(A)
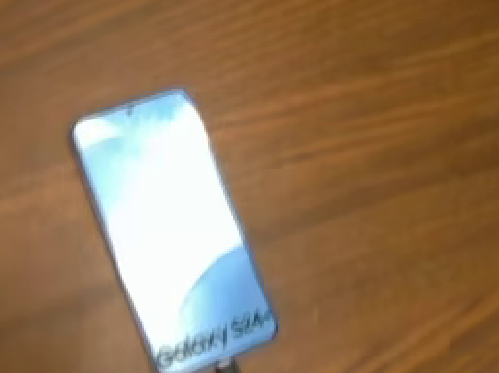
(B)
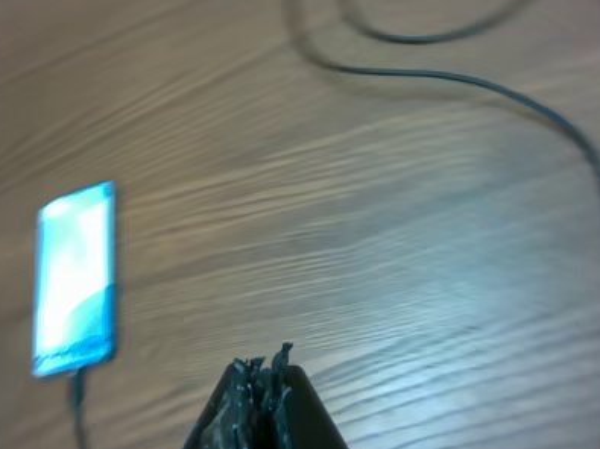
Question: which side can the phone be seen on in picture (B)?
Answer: left

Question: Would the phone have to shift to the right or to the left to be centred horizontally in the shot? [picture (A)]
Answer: right

